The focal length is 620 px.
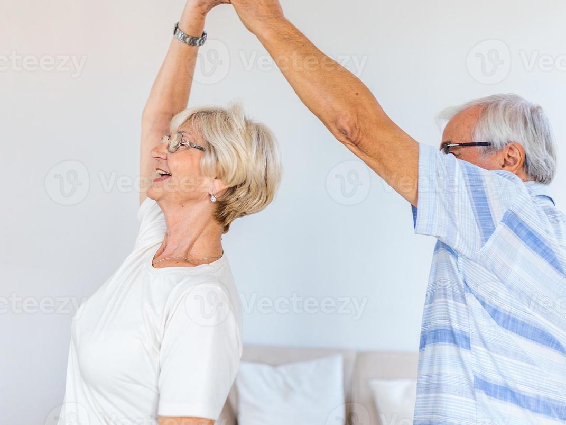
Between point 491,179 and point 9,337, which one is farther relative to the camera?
point 9,337

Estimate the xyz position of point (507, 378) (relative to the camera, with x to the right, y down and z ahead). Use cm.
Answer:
(46, 34, 132)

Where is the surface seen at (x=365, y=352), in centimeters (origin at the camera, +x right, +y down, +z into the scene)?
(43, 74, 332)

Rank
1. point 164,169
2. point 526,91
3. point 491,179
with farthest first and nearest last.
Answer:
1. point 526,91
2. point 164,169
3. point 491,179

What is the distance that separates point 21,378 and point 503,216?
2942 millimetres

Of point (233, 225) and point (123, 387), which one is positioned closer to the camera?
point (123, 387)

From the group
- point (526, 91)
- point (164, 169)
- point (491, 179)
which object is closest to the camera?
point (491, 179)

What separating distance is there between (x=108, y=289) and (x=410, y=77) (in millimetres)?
2278

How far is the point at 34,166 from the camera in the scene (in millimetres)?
3332

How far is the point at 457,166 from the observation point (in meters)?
1.26

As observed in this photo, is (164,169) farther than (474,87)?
No

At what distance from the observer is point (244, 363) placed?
125 inches

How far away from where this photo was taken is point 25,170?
3331mm

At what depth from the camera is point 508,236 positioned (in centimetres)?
126

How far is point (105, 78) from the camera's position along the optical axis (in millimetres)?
3348

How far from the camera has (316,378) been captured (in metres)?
3.13

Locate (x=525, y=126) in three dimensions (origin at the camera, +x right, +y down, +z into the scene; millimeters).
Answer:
(586, -208, 1536)

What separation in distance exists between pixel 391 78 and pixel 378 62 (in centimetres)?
11

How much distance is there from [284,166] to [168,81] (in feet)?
4.89

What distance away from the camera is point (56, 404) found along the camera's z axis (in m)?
3.35

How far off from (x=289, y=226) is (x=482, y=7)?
1536 mm

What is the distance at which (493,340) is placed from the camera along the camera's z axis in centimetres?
132

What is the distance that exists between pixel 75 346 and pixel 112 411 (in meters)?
0.19
